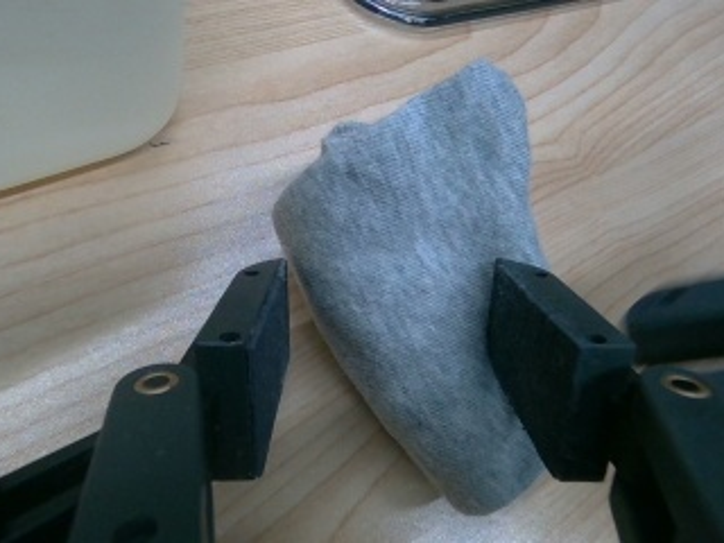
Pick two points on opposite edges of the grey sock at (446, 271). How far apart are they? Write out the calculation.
Real size ~ 7.3 cm
Endpoints: (379, 120), (538, 478)
Apparent size = sqrt((538 - 379)**2 + (478 - 120)**2) = 392 px
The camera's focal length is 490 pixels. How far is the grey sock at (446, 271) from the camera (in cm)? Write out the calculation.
Distance from the camera = focal length * real size / apparent size = 490 * 7.3 / 392 = 9.1 cm
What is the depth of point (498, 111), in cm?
9.4
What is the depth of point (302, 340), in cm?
11.8
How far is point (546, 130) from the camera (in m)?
0.178
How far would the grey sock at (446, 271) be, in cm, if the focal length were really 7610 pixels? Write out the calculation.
Distance from the camera = focal length * real size / apparent size = 7610 * 7.3 / 392 = 141.7 cm
